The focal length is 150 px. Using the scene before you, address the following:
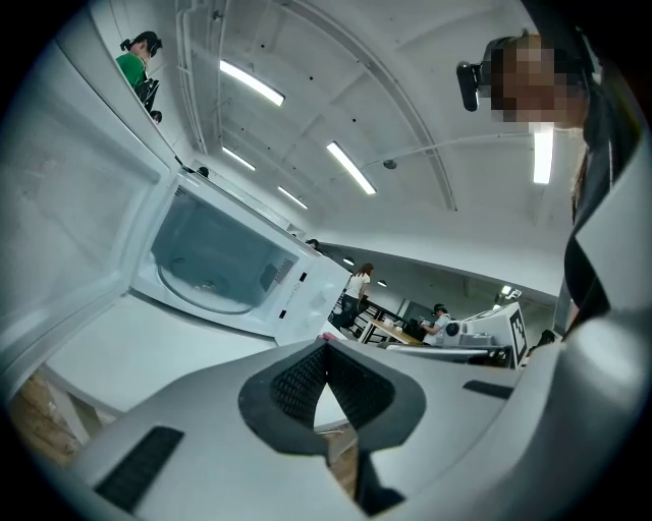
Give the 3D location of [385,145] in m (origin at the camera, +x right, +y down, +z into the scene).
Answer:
(1.154, -2.193, 2.343)

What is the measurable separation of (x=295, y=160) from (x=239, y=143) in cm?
216.3

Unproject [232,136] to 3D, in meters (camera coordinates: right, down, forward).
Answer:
(-2.916, -4.058, 3.705)

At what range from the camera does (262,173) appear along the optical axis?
492.7 centimetres

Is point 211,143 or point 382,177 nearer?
point 382,177

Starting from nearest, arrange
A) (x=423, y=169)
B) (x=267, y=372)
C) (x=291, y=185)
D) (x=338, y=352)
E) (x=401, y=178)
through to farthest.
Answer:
(x=267, y=372) → (x=338, y=352) → (x=423, y=169) → (x=401, y=178) → (x=291, y=185)

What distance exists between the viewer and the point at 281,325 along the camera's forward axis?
348 millimetres

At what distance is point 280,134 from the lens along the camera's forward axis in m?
3.25

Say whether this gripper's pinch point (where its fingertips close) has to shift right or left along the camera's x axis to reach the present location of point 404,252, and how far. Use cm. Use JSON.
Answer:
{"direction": "right", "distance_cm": 172.1}

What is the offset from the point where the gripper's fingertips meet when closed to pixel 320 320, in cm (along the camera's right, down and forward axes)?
(-1.6, 9.0, 26.0)

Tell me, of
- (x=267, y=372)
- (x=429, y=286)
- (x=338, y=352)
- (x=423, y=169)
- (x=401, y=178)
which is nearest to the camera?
(x=267, y=372)

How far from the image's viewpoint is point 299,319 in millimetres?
339

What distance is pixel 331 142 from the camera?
2049 mm

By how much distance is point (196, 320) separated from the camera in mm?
252

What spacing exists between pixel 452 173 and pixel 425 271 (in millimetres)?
3211

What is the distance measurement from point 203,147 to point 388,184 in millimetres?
5568

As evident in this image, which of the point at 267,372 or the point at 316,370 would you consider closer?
the point at 267,372

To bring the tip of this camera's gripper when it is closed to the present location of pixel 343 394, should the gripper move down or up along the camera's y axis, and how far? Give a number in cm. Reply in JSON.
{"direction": "down", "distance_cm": 3.4}

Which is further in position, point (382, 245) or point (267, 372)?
point (382, 245)

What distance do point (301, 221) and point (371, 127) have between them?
4028 millimetres

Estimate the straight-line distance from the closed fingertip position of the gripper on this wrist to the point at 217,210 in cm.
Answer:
27.2

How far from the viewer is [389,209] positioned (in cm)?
366.6

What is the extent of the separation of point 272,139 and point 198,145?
2.60 meters

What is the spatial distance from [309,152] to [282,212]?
8.026 feet

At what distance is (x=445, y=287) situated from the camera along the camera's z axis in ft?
14.07

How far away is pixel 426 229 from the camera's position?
9.314ft

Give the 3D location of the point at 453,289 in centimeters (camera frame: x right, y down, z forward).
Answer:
(423.6, 88.1, 410.0)
